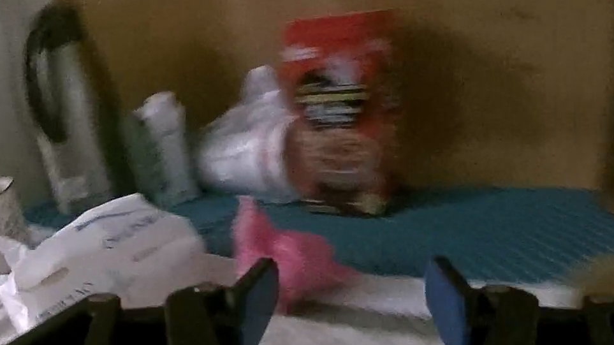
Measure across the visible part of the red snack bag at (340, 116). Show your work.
Physical size ≈ 18.7 cm
Edges: (335, 16), (345, 213)
Size in the image = √((345 − 335)² + (213 − 16)²) = 197 px
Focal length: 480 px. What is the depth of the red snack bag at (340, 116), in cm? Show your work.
Distance from the camera = focal length × physical size ÷ size in the image = 480 × 18.7 ÷ 197 = 45.6 cm
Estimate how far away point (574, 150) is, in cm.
47.1
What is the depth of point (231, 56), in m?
0.571
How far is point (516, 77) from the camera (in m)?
0.469
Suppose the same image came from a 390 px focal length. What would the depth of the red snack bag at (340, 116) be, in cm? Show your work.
Distance from the camera = focal length × physical size ÷ size in the image = 390 × 18.7 ÷ 197 = 37.0 cm
